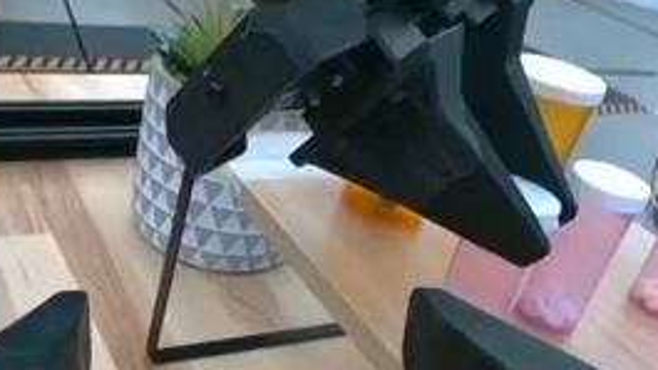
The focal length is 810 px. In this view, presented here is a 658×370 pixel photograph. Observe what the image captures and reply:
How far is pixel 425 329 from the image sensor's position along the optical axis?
100mm

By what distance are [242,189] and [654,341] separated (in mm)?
178

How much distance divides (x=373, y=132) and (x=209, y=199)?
0.963 feet

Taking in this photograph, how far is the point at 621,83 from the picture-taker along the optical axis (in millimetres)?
3903

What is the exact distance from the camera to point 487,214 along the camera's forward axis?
259mm

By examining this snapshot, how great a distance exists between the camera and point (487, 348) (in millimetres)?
88

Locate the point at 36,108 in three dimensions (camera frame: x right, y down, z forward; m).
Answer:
(-0.256, -0.068, 0.670)

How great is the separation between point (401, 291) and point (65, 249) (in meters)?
0.296

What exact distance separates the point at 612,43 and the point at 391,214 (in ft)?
14.683

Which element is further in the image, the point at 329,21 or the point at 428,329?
the point at 329,21

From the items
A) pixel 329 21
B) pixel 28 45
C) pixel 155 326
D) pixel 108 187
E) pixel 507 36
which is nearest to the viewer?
pixel 329 21

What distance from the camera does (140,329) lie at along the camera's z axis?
0.486m

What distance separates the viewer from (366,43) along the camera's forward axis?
23.2 cm

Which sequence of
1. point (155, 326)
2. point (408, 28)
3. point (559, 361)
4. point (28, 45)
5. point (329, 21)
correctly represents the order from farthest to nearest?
point (28, 45) → point (155, 326) → point (408, 28) → point (329, 21) → point (559, 361)

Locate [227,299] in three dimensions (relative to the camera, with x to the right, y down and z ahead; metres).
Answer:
(-0.070, 0.077, 0.542)

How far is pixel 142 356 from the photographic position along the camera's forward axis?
1.530ft

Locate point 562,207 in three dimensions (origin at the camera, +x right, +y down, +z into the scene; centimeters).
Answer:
(7.6, 0.7, 28.8)

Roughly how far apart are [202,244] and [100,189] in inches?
4.69

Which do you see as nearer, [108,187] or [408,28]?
[408,28]

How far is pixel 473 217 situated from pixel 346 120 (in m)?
0.051

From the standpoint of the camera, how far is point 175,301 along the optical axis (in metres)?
0.522

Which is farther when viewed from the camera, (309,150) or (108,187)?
(108,187)

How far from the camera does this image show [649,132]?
10.997ft
